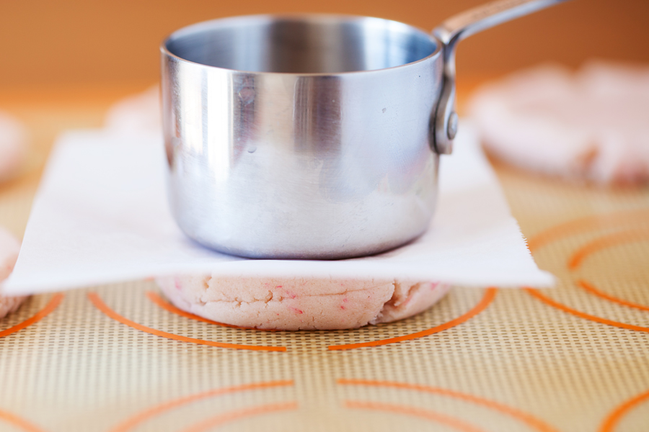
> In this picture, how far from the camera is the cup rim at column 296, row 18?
26.7cm
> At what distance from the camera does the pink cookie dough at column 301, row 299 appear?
22.7cm
